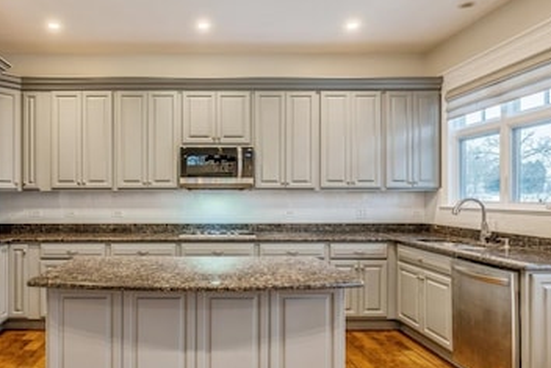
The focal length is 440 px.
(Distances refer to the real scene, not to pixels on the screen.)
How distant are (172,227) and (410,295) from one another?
254cm

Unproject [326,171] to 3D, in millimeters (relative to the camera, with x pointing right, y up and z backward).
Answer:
(508, 131, -4995)

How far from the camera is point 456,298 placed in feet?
11.8

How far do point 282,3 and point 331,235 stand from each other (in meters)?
2.39

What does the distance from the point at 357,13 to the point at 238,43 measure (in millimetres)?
1268

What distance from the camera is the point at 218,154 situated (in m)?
4.71

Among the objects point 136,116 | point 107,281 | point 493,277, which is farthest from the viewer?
point 136,116

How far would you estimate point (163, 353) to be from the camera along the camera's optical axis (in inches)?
90.1

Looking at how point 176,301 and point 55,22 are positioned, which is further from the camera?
point 55,22

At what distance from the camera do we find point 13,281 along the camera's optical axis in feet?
13.2

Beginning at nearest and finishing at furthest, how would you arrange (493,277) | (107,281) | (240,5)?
(107,281) < (493,277) < (240,5)

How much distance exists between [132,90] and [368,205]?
2976mm

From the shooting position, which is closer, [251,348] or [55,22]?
[251,348]

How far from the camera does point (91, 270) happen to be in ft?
7.49

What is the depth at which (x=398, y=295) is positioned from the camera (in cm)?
470

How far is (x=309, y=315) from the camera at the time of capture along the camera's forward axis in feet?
7.95

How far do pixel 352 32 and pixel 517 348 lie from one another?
3.13 metres

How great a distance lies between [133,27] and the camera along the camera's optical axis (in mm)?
4145

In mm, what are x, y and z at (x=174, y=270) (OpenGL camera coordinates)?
(-569, -479, -2385)

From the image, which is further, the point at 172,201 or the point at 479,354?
the point at 172,201

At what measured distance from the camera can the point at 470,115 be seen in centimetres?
488

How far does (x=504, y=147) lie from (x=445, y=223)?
1.05 m

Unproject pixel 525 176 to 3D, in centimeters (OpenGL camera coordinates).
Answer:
(203, 6, -415)
